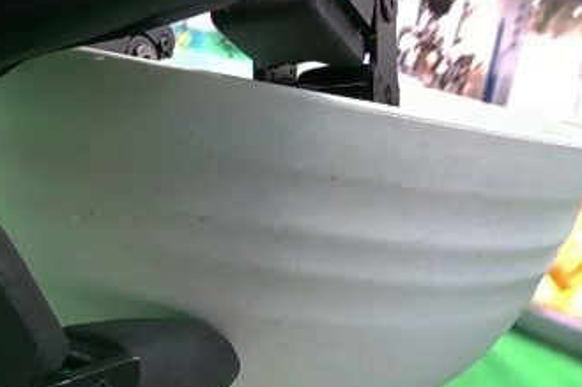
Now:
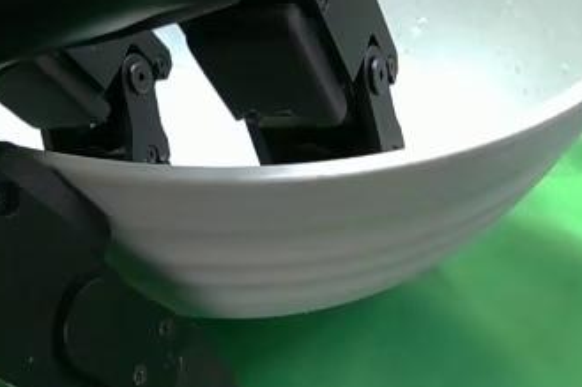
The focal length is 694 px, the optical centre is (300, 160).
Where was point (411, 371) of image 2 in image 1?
out of view
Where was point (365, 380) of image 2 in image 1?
out of view
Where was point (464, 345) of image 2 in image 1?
out of view
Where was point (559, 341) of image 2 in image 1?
out of view
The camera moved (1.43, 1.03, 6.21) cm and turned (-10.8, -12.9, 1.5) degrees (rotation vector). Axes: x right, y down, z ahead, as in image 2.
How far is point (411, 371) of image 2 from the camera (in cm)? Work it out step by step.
Same point in image 1: out of view, so can't triangulate
Depth by eye ~ 16.9 cm
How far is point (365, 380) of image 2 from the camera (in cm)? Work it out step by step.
Same point in image 1: out of view, so can't triangulate
Depth by eye ~ 16.5 cm
